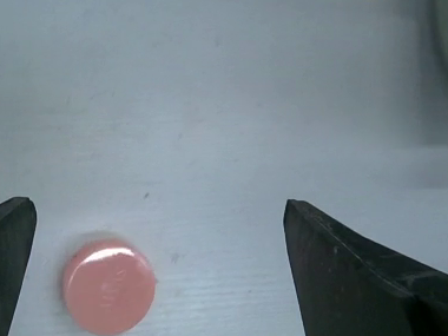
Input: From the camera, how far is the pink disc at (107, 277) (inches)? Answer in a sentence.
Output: From where the picture was taken, the pink disc at (107, 277) is about 10.7 in away.
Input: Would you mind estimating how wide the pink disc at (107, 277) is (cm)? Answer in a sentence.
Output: From the image, the width of the pink disc at (107, 277) is estimated at 5.3 cm.
